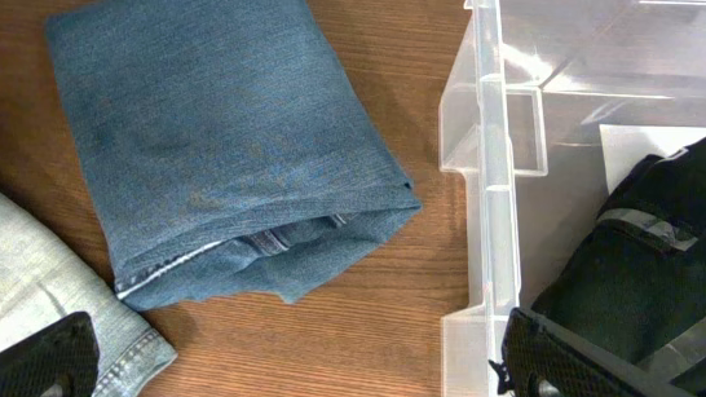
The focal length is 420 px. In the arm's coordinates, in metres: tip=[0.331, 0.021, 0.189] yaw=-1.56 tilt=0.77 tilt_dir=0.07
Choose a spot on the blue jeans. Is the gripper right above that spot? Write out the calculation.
Blue jeans: at (248, 184)
Where the gripper would land: (317, 323)
Offset right in the image ≈ -0.039 m
Offset up in the image ≈ 0.079 m
Image right, in the arm's axes = (cos(yaw), sin(yaw)) = (cos(-1.56), sin(-1.56)) = (0.011, -1.000)
Image up, in the arm's axes = (-sin(yaw), cos(yaw)) = (1.000, 0.011)
Move = offset right * image right + offset up * image up = -0.039 * (0.011, -1.000) + 0.079 * (1.000, 0.011) = (0.079, 0.040) m
New position = tip + move = (0.331, 0.021) + (0.079, 0.040) = (0.410, 0.061) m
Distance to move = sqrt(0.079^2 + 0.040^2) = 0.089 m
Lined up (within 0.02 m)? 0.089 >= 0.02, so no
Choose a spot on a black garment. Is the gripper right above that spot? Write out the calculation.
Black garment: at (631, 294)
Where the gripper would land: (317, 323)
Offset right in the image ≈ 0.177 m
Offset up in the image ≈ 0.018 m
Image right, in the arm's axes = (cos(yaw), sin(yaw)) = (cos(-1.56), sin(-1.56)) = (0.011, -1.000)
Image up, in the arm's axes = (-sin(yaw), cos(yaw)) = (1.000, 0.011)
Move = offset right * image right + offset up * image up = 0.177 * (0.011, -1.000) + 0.018 * (1.000, 0.011) = (0.020, -0.177) m
New position = tip + move = (0.331, 0.021) + (0.020, -0.177) = (0.351, -0.156) m
Distance to move = sqrt(0.020^2 + (-0.177)^2) = 0.178 m
Lined up (within 0.02 m)? 0.178 >= 0.02, so no
